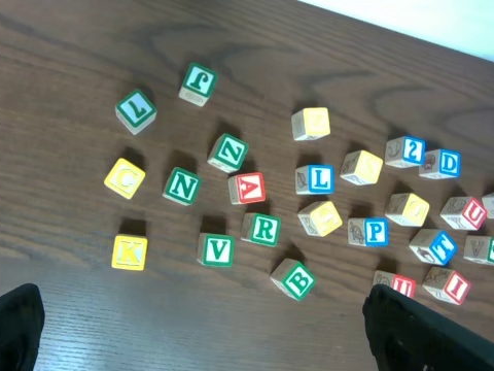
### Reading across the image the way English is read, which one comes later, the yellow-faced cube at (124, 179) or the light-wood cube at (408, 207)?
the light-wood cube

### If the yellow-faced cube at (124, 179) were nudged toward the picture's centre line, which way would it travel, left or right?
right

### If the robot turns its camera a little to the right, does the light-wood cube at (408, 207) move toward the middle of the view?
yes

